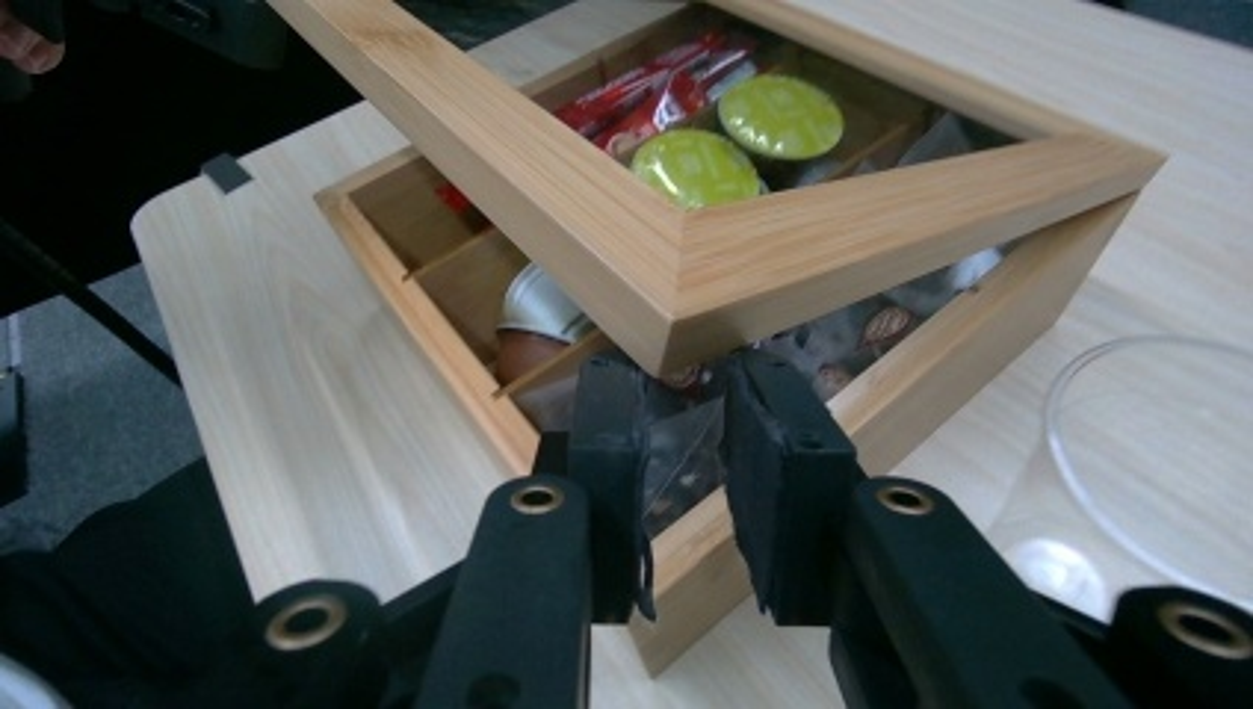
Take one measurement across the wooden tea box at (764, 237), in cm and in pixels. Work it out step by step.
Actual size ≈ 29.0 cm
Endpoints: (344, 237), (1109, 237)
Size in the image = 1109 - 344 = 765 px
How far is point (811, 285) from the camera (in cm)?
10.4
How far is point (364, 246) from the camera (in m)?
0.254
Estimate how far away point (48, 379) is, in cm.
122.4
